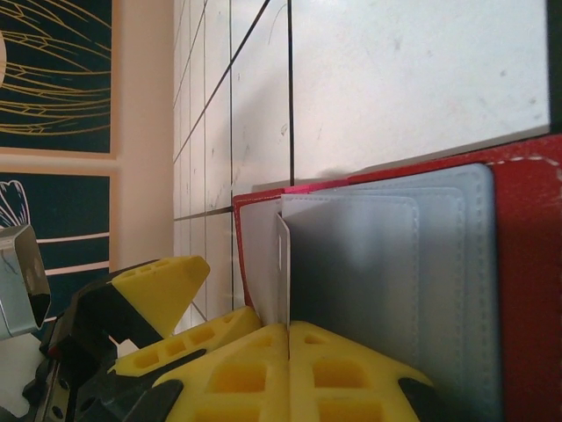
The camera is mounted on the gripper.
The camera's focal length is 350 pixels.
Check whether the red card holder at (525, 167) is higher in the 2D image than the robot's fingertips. yes
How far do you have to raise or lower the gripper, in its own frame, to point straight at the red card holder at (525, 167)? up by 5.5 centimeters
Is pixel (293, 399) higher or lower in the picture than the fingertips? lower
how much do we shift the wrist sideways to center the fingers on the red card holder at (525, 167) right by 3.6 centimeters
